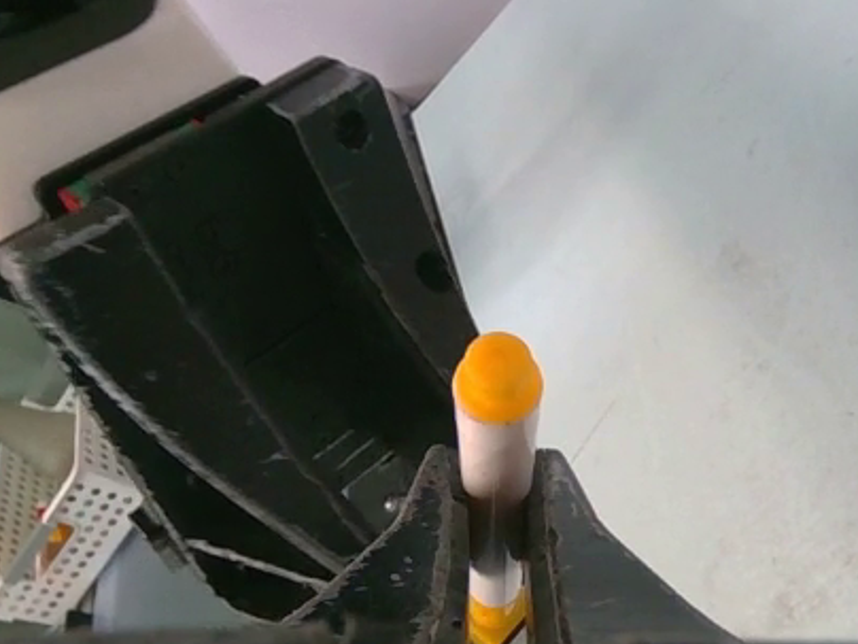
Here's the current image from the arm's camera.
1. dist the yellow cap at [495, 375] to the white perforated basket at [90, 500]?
approximately 0.837 meters
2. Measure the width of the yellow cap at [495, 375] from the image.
approximately 0.010 meters
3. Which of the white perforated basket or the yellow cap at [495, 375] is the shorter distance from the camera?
the yellow cap
